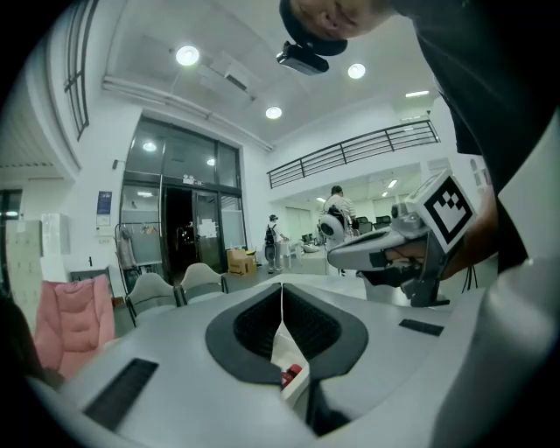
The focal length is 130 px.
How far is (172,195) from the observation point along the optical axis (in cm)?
283.2

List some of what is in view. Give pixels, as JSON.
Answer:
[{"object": "box", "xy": [290, 388]}]

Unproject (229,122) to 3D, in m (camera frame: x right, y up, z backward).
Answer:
(-1.711, 3.334, -3.694)

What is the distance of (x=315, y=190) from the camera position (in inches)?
189.17

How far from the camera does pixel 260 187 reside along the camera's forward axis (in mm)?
5238

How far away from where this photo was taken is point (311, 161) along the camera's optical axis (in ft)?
15.244

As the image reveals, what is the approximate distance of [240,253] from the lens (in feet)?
12.355

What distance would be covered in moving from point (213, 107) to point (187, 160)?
2298 mm

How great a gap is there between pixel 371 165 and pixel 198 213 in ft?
17.654

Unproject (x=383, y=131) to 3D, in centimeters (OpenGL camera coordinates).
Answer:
(334.3, 292.0, -313.8)

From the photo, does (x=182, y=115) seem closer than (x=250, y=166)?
Yes

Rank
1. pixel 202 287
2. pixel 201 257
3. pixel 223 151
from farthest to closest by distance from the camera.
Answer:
pixel 223 151 > pixel 201 257 > pixel 202 287

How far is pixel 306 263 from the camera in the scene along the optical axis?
408.3 centimetres

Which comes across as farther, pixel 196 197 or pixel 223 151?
pixel 223 151

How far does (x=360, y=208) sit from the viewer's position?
7280 mm

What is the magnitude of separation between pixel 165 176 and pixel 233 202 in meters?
2.287

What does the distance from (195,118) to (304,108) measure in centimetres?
400.2

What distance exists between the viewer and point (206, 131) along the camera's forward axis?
354.0cm
